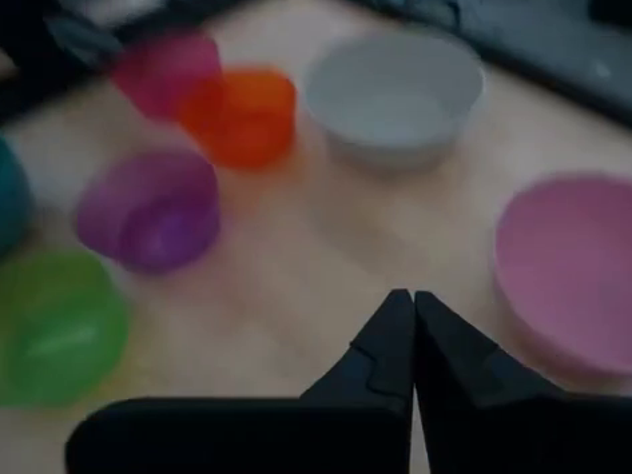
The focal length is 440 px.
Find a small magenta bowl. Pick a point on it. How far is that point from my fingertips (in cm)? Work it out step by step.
Where the fingertips would meet: at (409, 308), depth ~ 10.9 cm
Small magenta bowl: at (147, 212), depth ~ 41.0 cm
Forward = object depth - fingertip depth = 41.0 - 10.9 = 30.1 cm
Right of the fingertips ~ -21.9 cm
Down from the fingertips ~ -3.9 cm
Straight-line distance = sqrt(forward**2 + right**2 + down**2) = sqrt(30.1**2 + (-21.9)**2 + (-3.9)**2) = 37.4 cm
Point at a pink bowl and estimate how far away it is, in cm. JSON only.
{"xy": [613, 271], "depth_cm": 32.2}
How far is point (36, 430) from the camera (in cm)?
30.5
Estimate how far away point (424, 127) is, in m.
0.459
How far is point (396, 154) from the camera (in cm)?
38.3
